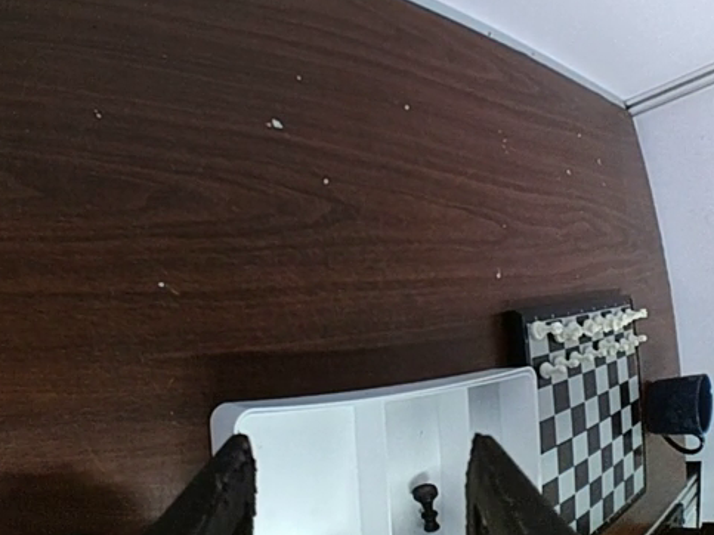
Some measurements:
I need to line up with the white rectangular divided tray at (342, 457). How far sideways?

1.3 cm to the left.

How far must the jaws travel forward to reach the level of the white rectangular divided tray?

14.4 cm.

